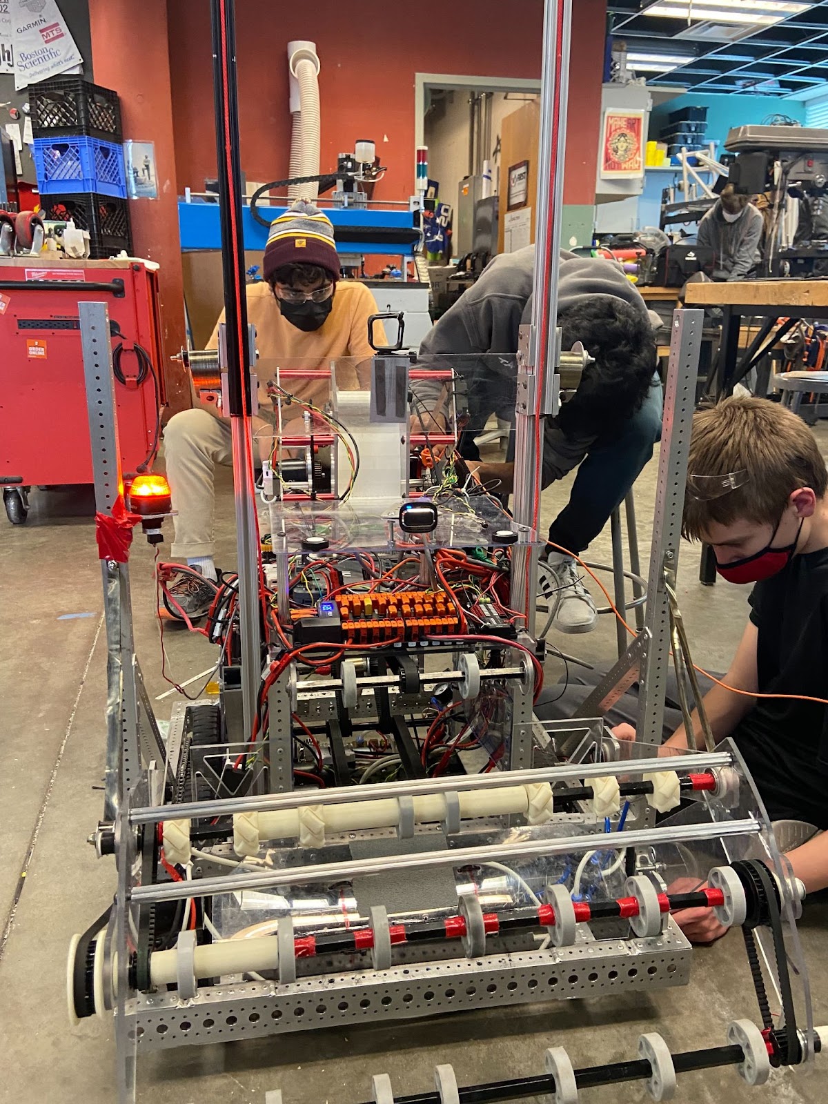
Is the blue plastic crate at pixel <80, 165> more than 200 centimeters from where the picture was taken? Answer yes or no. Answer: Yes
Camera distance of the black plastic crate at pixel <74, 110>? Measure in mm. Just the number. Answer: 4871
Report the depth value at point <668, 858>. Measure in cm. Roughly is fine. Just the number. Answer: 229
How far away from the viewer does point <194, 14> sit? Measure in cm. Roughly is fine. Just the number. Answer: 557
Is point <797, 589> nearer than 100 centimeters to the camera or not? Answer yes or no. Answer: No
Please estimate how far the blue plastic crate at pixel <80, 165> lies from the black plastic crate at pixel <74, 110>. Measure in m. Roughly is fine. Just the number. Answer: 0.23
